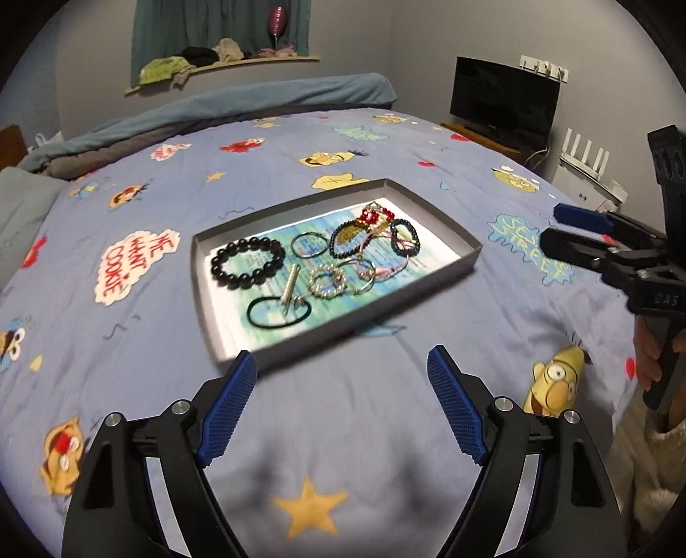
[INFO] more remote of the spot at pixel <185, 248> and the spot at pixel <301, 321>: The spot at pixel <185, 248>
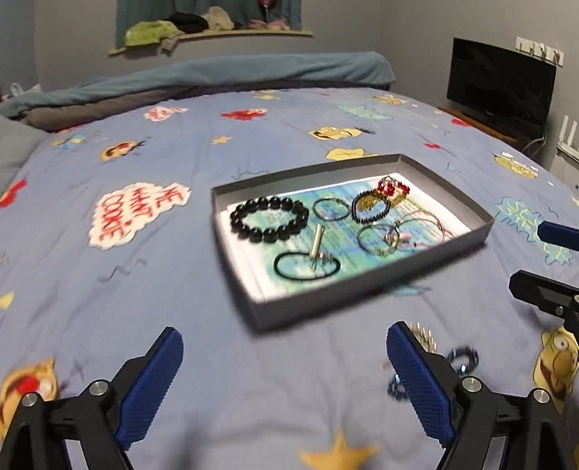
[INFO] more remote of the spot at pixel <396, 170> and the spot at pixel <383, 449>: The spot at pixel <396, 170>
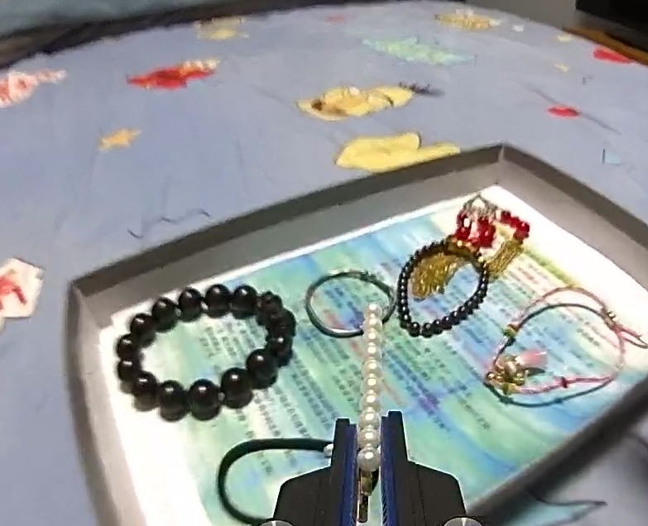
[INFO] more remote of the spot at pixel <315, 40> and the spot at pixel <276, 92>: The spot at pixel <315, 40>
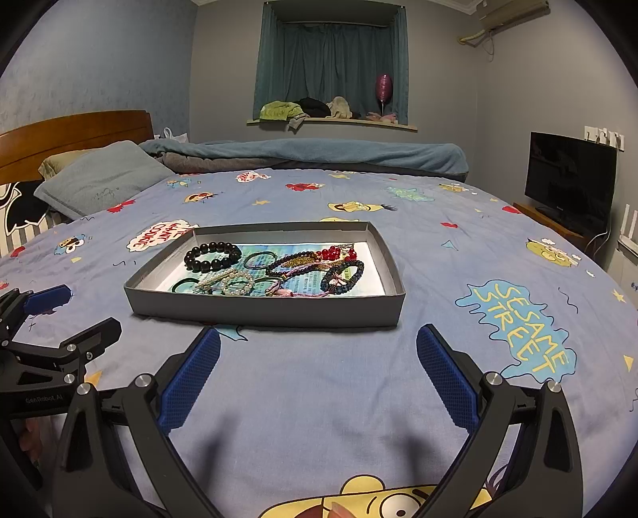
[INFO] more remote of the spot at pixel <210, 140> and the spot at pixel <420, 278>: The spot at pixel <210, 140>
